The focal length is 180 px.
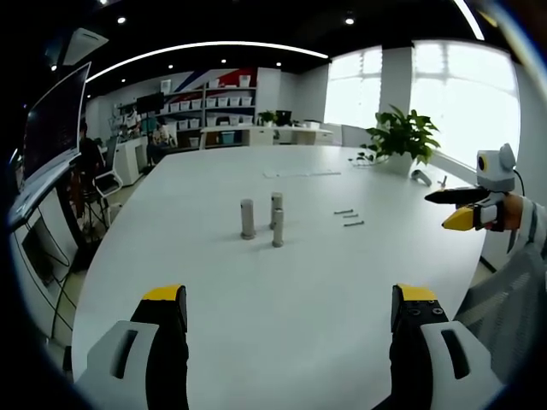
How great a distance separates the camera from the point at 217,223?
0.323 m

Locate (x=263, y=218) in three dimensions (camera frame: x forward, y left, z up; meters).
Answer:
(0.352, 0.044, -0.019)

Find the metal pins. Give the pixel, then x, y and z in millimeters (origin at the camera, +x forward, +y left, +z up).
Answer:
(278, 229), at (266, 11, -31)

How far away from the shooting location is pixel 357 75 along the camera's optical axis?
2.743m

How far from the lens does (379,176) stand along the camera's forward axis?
27.37 inches

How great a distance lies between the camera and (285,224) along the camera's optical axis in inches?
13.32

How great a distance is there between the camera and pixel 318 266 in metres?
0.247

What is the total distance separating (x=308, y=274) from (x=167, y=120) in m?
5.716

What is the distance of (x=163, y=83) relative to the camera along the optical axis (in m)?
3.347

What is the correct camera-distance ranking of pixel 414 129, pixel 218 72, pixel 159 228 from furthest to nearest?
pixel 218 72 > pixel 414 129 > pixel 159 228

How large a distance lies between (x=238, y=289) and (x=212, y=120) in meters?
5.348

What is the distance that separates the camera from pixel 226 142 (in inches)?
179.46

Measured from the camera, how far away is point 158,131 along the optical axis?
303.5 cm

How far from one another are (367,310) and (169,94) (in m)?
5.908

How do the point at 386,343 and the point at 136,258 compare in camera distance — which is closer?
the point at 386,343

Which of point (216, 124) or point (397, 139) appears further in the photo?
point (216, 124)

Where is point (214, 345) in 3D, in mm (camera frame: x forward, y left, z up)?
(133, 72, -138)

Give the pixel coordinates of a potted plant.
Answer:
[402, 137]

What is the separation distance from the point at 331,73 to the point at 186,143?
4.337 meters
